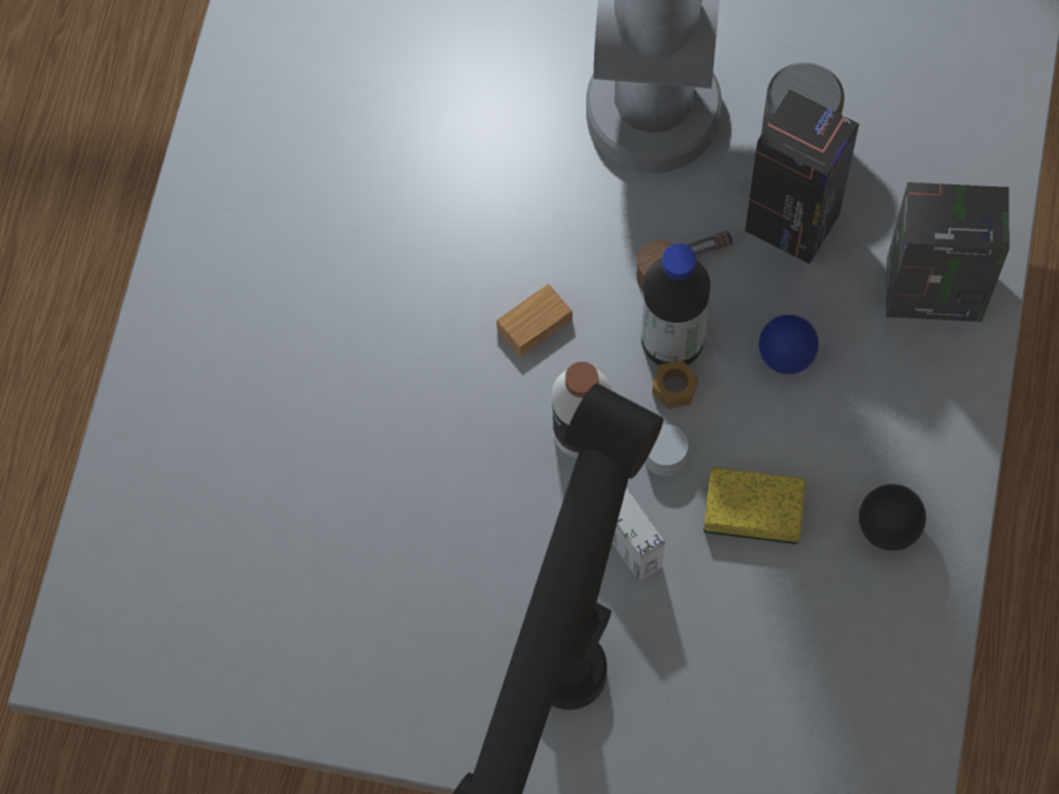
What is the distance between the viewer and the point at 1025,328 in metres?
3.177

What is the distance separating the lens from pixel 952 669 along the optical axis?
2175 mm

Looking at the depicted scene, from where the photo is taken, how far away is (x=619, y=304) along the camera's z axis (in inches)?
91.25

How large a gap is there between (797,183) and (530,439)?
1.139ft

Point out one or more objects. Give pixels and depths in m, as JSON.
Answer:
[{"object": "battery", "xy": [711, 243], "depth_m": 2.325}, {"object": "block", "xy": [534, 319], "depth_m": 2.290}]

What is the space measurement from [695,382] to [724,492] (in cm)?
11.5

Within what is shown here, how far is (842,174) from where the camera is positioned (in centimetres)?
223.0

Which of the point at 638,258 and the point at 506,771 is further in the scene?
the point at 638,258

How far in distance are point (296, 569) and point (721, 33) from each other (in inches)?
27.56

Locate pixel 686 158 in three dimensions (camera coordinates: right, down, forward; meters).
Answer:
(0.154, -0.235, 2.353)

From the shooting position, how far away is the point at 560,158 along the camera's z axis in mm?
2378

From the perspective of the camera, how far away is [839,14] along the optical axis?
243.2 centimetres

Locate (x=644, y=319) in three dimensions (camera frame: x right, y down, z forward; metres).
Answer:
(0.107, -0.072, 2.234)

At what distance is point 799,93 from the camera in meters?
2.274

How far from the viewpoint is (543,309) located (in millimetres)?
2293

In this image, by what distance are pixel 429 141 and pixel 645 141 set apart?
218mm

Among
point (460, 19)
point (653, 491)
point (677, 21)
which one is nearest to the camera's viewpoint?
point (677, 21)

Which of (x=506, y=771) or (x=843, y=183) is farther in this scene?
(x=843, y=183)
